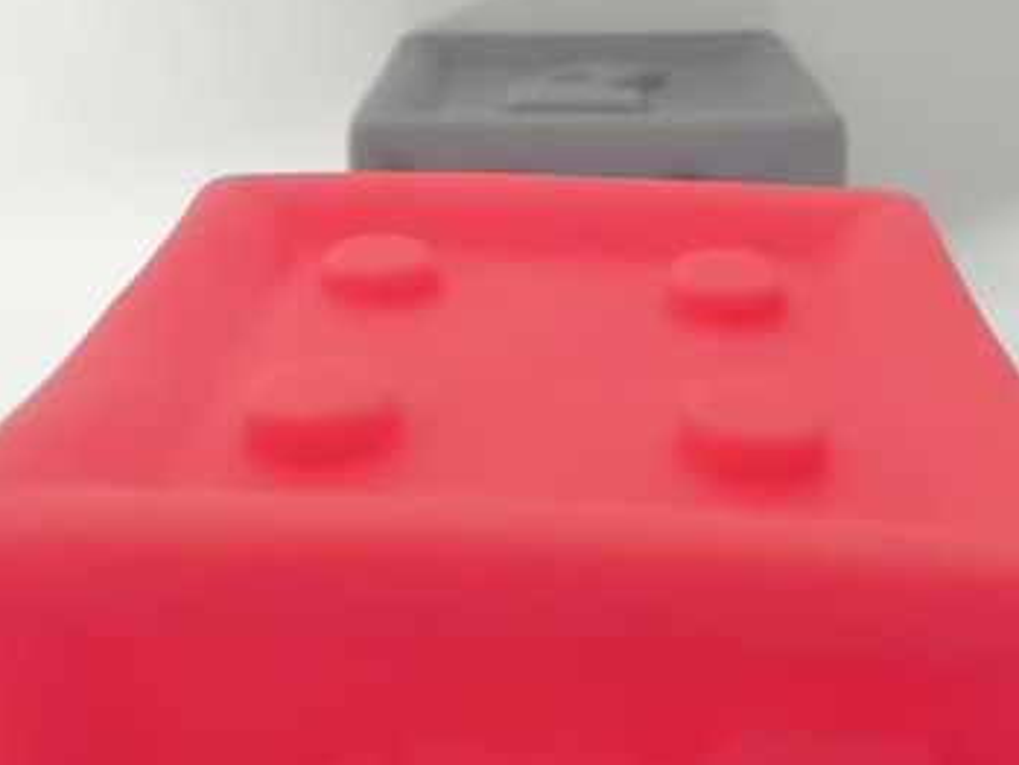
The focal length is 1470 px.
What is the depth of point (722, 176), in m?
0.163
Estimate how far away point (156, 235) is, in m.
0.223
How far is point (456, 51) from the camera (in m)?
0.213
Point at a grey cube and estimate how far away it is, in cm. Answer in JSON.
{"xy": [468, 100], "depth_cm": 17.8}
